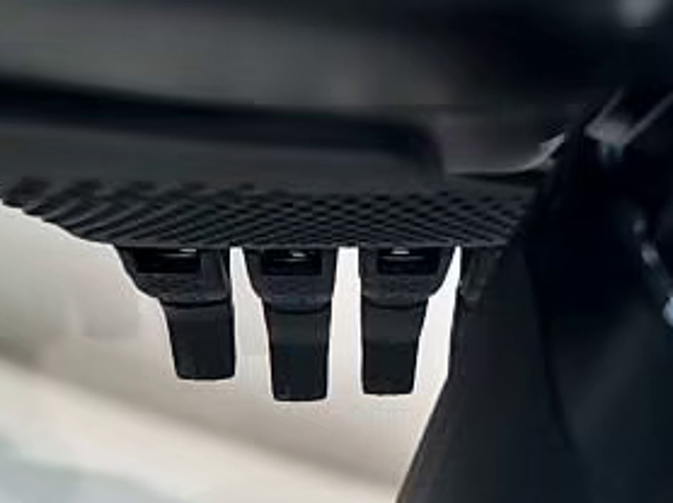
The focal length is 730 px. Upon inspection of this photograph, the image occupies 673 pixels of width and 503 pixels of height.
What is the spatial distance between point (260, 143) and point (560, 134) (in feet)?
0.086

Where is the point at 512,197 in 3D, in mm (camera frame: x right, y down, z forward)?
(19, -6, 78)

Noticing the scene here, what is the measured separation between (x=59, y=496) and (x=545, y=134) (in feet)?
0.908

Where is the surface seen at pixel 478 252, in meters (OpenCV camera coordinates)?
(0.020, 0.000, 0.105)

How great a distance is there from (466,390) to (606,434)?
0.065ft

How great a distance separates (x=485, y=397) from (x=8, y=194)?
0.175ft

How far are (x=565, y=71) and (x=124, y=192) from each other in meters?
0.046

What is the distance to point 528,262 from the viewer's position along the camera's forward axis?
69mm

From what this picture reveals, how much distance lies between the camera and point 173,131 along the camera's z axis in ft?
0.211

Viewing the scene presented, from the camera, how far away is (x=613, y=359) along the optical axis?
5.9 cm

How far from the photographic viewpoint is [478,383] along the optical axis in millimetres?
75

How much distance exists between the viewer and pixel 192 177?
0.240 ft

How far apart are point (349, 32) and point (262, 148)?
0.63 inches

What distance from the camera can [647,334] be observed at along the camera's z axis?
5.7cm

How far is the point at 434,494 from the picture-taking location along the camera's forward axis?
79 millimetres

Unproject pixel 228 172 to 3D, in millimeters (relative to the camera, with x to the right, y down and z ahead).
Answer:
(-10, -7, 72)

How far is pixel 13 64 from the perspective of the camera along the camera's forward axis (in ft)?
0.192

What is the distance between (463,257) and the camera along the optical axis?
0.115 m
